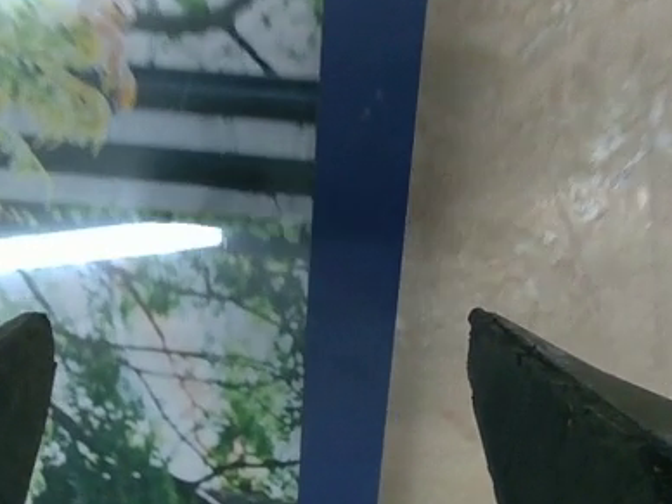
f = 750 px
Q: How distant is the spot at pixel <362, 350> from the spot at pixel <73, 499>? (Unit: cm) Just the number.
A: 9.8
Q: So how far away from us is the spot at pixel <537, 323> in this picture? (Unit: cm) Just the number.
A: 19.1
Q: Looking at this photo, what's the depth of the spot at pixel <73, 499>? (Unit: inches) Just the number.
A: 8.5
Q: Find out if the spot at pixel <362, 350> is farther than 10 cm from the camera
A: Yes
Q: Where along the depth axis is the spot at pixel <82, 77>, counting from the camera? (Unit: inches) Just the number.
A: 6.6
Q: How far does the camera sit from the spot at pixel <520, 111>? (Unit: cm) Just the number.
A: 16.9
